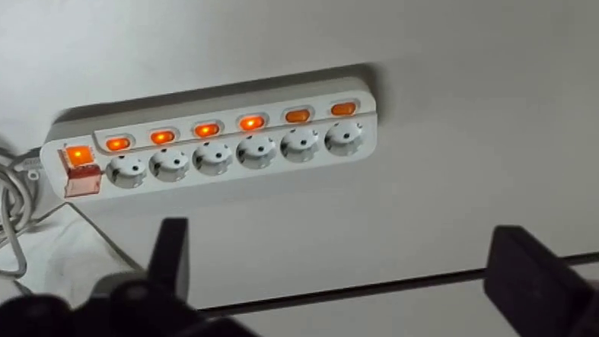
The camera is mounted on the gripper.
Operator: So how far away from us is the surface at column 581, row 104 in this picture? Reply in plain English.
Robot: From the lens, the surface at column 581, row 104 is about 60.0 centimetres away.
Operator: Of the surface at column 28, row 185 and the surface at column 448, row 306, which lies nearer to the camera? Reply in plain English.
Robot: Measured from the camera, the closer of the surface at column 28, row 185 and the surface at column 448, row 306 is the surface at column 28, row 185.
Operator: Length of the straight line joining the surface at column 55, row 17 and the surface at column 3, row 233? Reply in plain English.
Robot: A string stretched from the surface at column 55, row 17 to the surface at column 3, row 233 would measure 25.7 centimetres.
